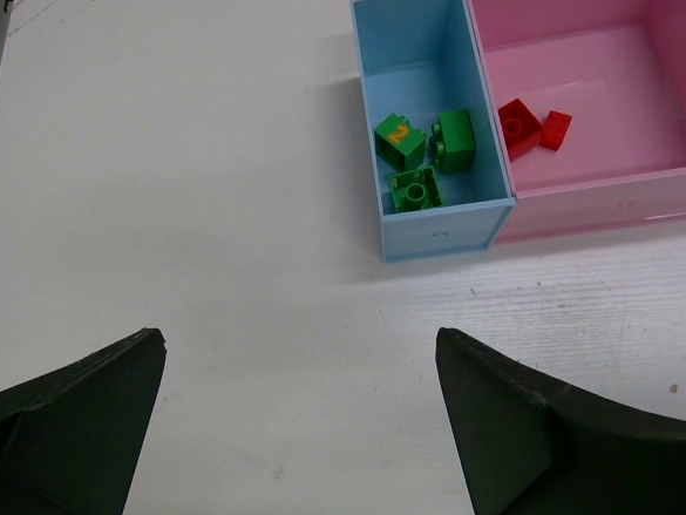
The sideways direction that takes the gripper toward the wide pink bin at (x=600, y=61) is right.
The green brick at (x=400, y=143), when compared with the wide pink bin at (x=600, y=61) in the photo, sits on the left.
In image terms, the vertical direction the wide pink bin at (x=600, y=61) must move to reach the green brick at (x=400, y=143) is down.
